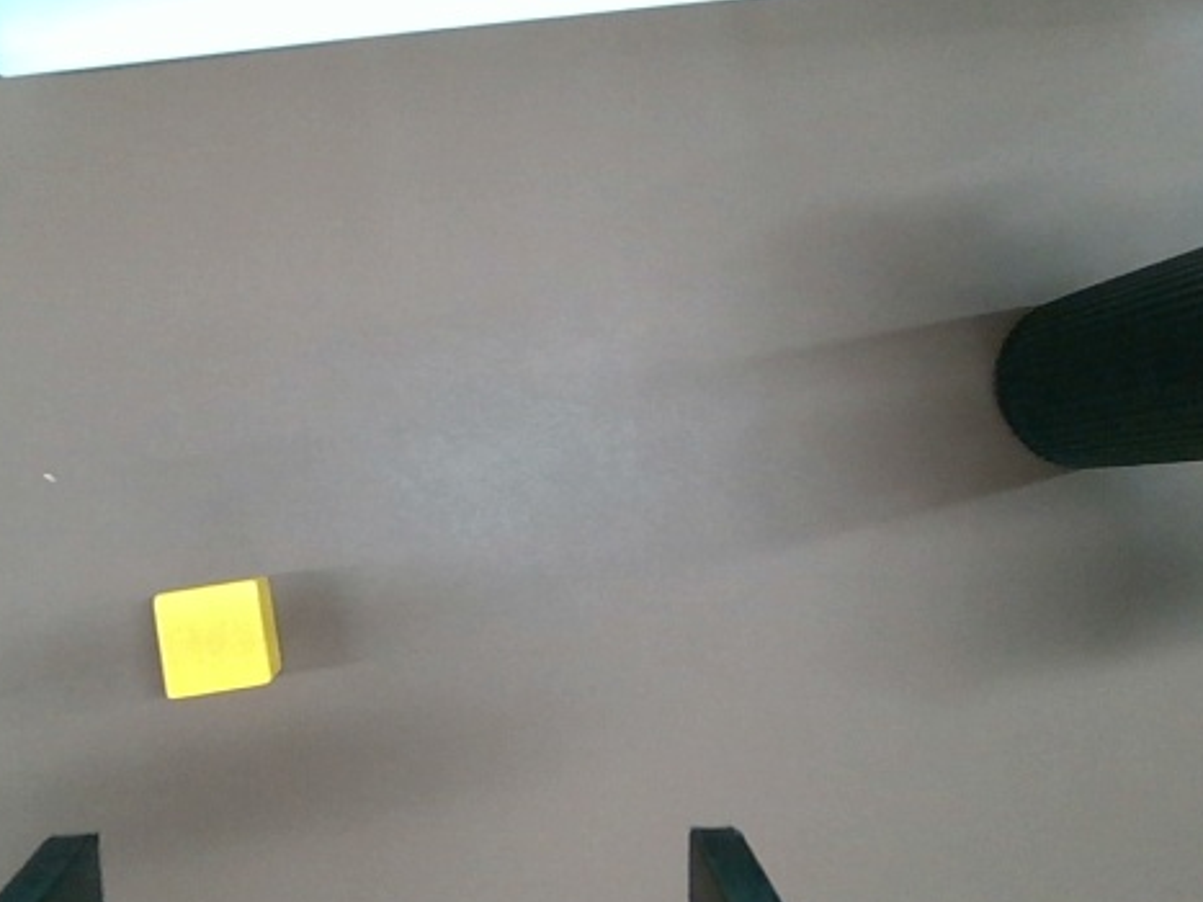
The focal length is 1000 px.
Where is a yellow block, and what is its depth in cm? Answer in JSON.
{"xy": [217, 635], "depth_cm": 46.8}
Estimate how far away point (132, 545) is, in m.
0.516
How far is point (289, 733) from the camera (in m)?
0.516
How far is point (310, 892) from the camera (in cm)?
51.2
